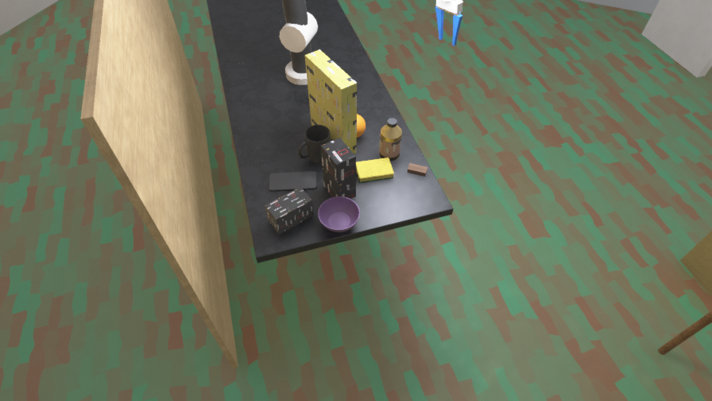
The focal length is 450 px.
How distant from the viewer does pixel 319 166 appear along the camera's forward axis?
147.4cm

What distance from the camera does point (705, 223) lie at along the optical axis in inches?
86.25

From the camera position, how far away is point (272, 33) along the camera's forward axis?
1.974m

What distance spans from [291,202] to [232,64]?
833 millimetres

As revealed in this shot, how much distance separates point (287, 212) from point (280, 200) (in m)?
0.049

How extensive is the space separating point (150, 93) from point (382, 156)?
72.4 centimetres

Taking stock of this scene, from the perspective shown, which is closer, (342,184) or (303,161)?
(342,184)

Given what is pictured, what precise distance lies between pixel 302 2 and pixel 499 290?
1.398m

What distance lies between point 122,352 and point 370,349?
980 mm

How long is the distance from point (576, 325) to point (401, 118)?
1.124 metres

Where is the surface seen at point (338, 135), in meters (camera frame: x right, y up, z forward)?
(-0.054, 0.205, 1.434)

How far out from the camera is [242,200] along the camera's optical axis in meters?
2.272

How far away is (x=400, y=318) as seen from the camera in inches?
74.02

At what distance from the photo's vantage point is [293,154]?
150.8 centimetres

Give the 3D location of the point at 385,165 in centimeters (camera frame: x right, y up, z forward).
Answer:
(9.5, 11.0, 144.3)

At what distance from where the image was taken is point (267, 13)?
6.808ft

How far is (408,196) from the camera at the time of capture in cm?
139.7

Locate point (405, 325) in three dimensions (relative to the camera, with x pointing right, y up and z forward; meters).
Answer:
(0.204, -0.515, 1.860)

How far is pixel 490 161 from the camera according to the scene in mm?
2447

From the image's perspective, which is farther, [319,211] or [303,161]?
[303,161]
